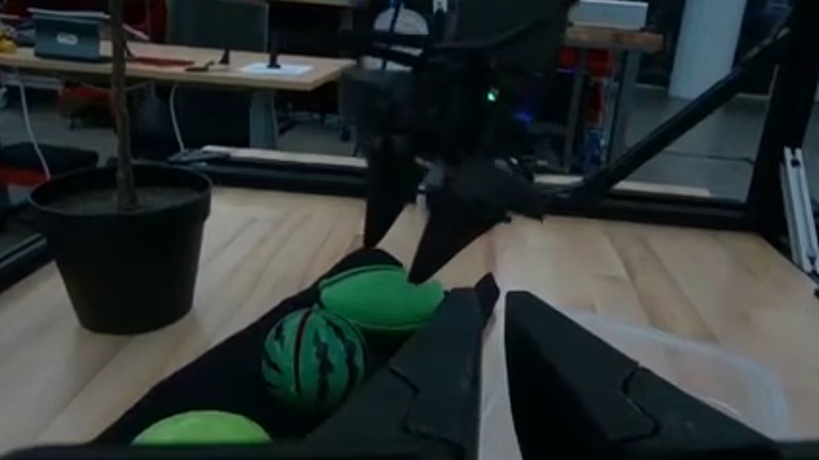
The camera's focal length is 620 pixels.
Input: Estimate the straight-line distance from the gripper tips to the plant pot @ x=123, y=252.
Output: Approx. 39.1 centimetres.
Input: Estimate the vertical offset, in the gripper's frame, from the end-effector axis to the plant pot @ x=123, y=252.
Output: 11.4 centimetres down.
